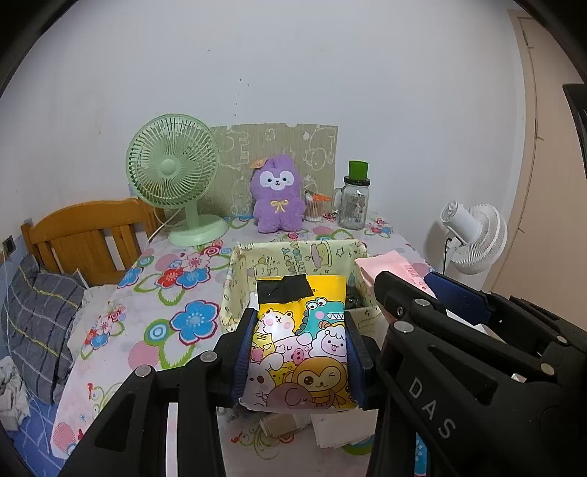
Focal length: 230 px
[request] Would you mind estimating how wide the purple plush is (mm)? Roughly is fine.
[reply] 125
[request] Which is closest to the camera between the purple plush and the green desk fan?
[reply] green desk fan
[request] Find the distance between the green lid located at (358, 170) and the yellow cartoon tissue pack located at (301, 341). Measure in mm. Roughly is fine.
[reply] 535
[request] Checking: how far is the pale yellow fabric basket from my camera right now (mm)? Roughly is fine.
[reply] 343
